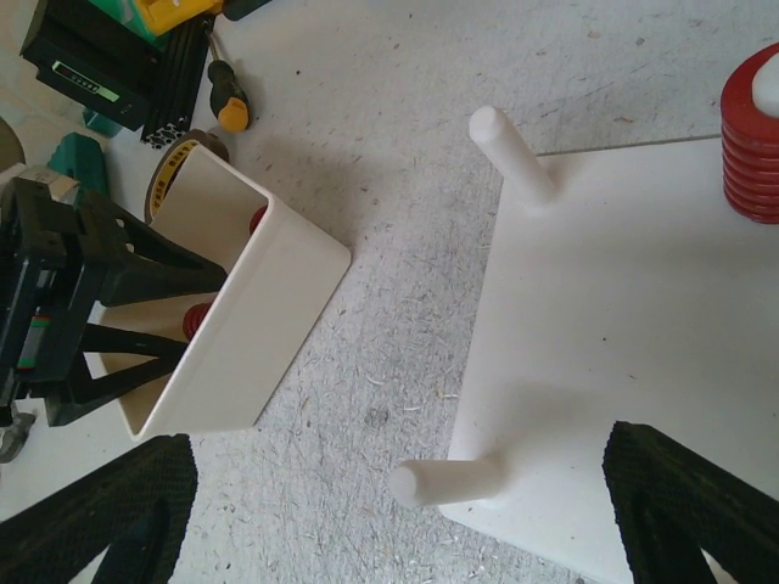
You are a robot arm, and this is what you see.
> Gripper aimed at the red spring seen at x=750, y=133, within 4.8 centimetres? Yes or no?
No.
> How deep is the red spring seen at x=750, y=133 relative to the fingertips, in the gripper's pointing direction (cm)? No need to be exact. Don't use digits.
Six centimetres.
